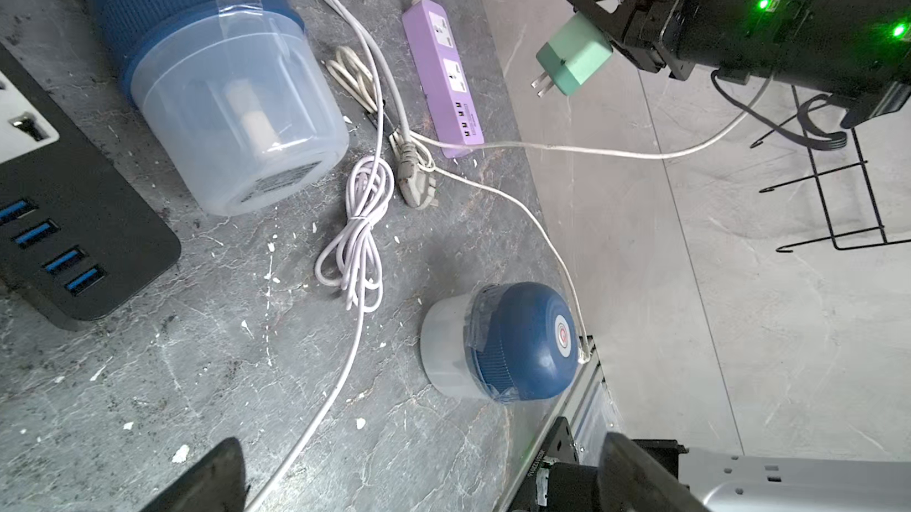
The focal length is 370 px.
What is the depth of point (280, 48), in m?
0.165
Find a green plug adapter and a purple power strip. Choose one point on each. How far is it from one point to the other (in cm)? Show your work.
Green plug adapter: pixel (577, 48), depth ≈ 28.4 cm
Purple power strip: pixel (426, 23), depth ≈ 40.1 cm
Difference across the image ≈ 14.3 cm
Depth difference = 40.1 - 28.4 = 11.7 cm
Distance = √(difference across the image² + depth difference²) = √(14.3² + 11.7²) = 18.5 cm
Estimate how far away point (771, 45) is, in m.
0.210
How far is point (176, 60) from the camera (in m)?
0.148
